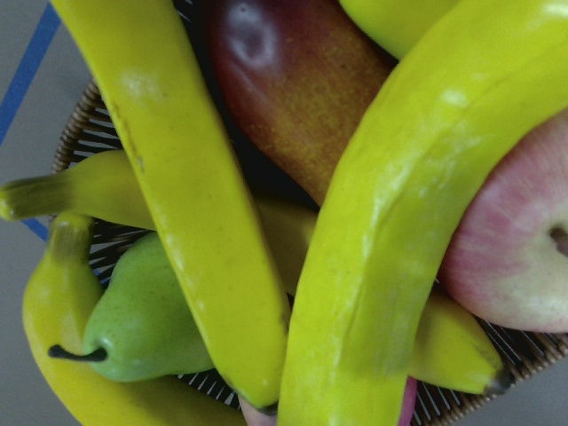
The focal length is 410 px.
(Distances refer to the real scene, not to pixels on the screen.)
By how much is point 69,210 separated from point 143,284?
4.2cm

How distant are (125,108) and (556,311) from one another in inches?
6.09

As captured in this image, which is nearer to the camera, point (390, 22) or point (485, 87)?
point (485, 87)

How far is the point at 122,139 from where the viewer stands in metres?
0.14

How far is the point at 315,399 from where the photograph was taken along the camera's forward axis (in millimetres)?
125

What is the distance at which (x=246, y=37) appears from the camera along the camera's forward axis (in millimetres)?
136

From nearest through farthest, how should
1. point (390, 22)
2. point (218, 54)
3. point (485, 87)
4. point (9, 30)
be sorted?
1. point (485, 87)
2. point (390, 22)
3. point (218, 54)
4. point (9, 30)

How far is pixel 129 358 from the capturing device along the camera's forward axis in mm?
160

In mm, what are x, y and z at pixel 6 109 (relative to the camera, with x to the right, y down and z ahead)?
(-162, -60, 238)

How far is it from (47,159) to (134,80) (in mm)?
143

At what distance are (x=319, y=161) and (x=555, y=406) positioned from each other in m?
0.21

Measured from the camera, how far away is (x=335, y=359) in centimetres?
12.1

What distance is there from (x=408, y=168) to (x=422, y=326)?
62mm

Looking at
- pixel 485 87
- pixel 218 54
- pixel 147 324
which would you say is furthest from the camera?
pixel 147 324

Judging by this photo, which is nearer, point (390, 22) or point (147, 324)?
point (390, 22)

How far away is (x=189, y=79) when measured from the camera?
0.462 feet

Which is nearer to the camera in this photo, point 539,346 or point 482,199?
point 482,199

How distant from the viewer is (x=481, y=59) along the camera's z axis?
98 mm

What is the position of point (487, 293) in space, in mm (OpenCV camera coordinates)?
(66, 26, 132)

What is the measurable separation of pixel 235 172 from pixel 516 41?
0.309 ft

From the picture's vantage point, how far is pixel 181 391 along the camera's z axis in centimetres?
21.5

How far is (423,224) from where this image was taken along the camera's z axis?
115mm

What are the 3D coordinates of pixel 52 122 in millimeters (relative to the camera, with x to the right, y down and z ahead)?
(-133, -51, 235)
